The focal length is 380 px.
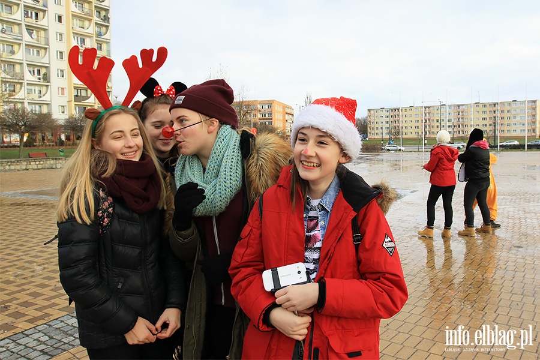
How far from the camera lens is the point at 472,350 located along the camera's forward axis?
3262 millimetres

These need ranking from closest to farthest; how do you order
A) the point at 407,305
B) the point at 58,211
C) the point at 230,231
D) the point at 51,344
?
the point at 58,211
the point at 230,231
the point at 51,344
the point at 407,305

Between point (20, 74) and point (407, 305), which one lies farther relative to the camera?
point (20, 74)

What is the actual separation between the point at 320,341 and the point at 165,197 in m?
1.17

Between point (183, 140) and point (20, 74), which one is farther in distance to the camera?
point (20, 74)

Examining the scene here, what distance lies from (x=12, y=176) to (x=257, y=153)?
2301cm

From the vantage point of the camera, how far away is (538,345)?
3.30 metres

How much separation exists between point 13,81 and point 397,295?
49.3 meters

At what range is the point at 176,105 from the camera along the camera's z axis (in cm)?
214

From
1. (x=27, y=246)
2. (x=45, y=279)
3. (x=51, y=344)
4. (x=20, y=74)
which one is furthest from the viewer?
(x=20, y=74)

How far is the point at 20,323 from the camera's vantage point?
12.5 ft

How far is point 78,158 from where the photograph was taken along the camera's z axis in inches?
76.9

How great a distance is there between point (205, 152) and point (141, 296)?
0.84m

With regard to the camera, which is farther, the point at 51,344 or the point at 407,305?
the point at 407,305

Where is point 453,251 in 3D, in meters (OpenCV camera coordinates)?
(3.03, 1.18, 6.32)

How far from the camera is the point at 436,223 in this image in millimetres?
8461

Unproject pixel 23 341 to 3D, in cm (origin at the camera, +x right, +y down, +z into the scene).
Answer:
(-223, 146, 346)

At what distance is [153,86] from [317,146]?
1.57 metres

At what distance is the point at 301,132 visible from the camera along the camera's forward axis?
1.82m

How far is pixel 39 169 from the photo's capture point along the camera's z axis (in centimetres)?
2523

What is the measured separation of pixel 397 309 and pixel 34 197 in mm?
14035

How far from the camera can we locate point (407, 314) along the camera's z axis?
157 inches

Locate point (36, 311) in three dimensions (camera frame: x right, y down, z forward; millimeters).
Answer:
(-2514, 1414, 4133)
